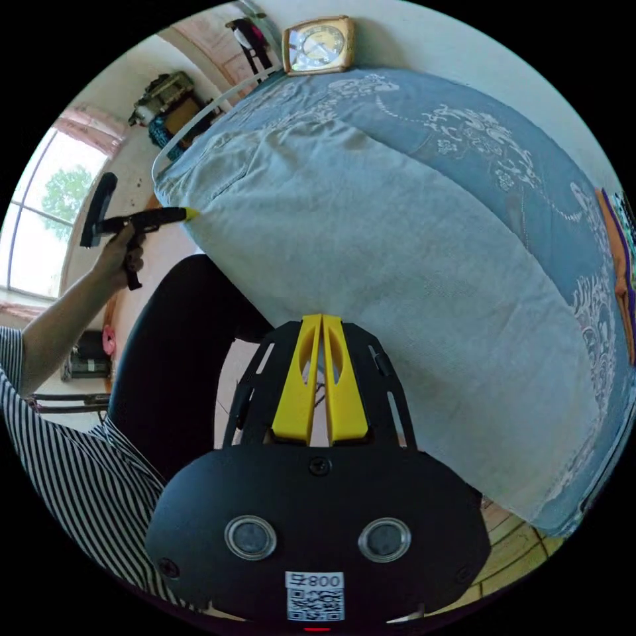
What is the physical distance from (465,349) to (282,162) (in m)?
0.601

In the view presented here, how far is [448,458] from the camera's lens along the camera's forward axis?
0.246 m

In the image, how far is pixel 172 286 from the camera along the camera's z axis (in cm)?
33.6

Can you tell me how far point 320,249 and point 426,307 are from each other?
0.694 feet

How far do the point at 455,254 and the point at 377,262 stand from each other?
0.471 feet

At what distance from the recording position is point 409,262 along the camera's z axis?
285mm

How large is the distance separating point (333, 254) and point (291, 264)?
84 mm

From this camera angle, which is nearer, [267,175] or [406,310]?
[406,310]

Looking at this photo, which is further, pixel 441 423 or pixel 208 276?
pixel 208 276

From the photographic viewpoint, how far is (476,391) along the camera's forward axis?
0.780ft

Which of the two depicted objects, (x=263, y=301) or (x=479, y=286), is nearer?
(x=479, y=286)

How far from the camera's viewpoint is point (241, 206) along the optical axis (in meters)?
0.407

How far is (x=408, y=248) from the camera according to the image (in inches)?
11.28

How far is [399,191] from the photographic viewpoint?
296mm

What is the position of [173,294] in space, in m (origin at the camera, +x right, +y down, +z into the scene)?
(-0.323, -0.064, 0.328)

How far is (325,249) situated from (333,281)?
66mm

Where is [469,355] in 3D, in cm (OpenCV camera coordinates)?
(24.2, 5.1, 24.5)

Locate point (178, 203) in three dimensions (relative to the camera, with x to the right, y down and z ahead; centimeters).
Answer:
(-53.8, -45.3, 48.5)

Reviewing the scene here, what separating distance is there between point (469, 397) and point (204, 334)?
0.526 meters

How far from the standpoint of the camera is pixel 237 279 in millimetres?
375

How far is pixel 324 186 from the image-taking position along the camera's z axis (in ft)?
1.129
